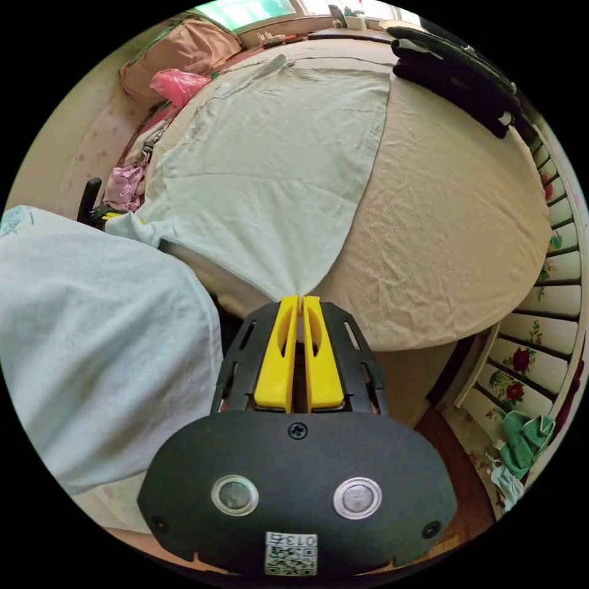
The spot at pixel [322, 186] is how far from the camera?
(1) 197 mm
(2) 426 mm
(3) 920 mm
(4) 1989 mm
(1)
Depth reading at the spot at pixel [211, 256]?
(1) 367 mm
(2) 234 mm
(2)
Could you work out the distance between the spot at pixel [322, 186] and the spot at pixel [442, 303]?
(1) 327 mm
(2) 213 mm
(2)
Please report the distance between the lens and the spot at pixel [390, 204].
(1) 278 mm
(2) 676 mm
(3) 178 mm
(4) 434 mm
(3)
The spot at pixel [180, 256] vs the spot at pixel [278, 194]: is the first one nearer the camera?
(1) No
(2) Yes
(1)
